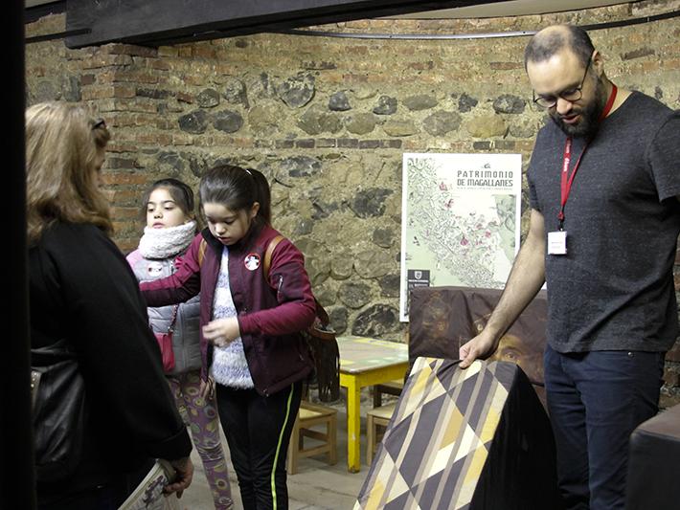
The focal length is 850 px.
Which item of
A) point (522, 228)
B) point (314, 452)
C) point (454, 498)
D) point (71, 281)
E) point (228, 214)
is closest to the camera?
point (71, 281)

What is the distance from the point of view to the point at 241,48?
535 centimetres

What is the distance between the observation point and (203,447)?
3135 mm

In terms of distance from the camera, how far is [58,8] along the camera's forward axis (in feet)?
16.7

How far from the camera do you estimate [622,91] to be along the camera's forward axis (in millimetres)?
2166

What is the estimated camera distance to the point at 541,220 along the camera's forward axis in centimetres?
236

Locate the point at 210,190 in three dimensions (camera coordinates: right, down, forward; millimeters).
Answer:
(-421, -208, 2754)

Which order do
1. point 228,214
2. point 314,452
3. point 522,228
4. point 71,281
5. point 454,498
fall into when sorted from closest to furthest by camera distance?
1. point 71,281
2. point 454,498
3. point 228,214
4. point 314,452
5. point 522,228

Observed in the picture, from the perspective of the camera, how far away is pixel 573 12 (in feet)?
16.3

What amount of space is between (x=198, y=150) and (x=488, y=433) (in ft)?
11.8

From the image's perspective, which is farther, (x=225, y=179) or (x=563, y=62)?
(x=225, y=179)

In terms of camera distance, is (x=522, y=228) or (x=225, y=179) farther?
(x=522, y=228)

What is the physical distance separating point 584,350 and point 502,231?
3.05 metres

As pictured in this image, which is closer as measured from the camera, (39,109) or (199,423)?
(39,109)

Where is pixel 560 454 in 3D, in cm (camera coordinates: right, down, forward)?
(59, 53, 225)

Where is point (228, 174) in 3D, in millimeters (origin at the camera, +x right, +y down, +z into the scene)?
(-365, -264, 2781)

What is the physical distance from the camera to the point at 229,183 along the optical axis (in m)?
2.75

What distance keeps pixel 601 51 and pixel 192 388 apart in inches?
123

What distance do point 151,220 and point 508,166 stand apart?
2.58 metres

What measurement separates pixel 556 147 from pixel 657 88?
269cm

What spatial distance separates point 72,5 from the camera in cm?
488

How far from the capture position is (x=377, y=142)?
550 centimetres

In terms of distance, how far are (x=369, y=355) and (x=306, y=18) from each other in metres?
1.79
